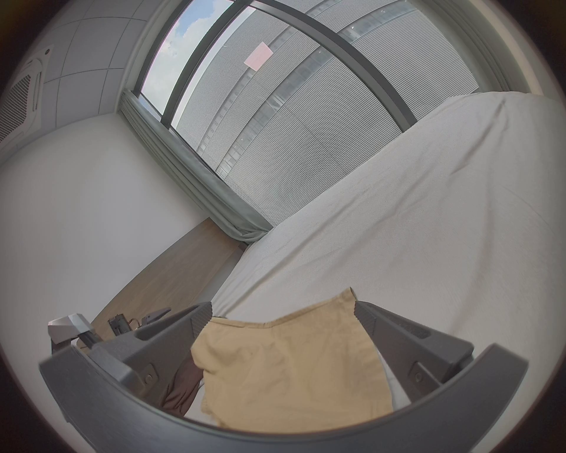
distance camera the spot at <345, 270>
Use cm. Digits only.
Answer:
30.3
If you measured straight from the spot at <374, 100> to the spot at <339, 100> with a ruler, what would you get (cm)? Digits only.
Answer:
23.5
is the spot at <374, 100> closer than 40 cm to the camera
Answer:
No
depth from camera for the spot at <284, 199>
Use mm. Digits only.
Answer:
1241
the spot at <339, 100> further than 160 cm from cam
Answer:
No
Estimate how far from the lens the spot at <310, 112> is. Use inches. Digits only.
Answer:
34.6
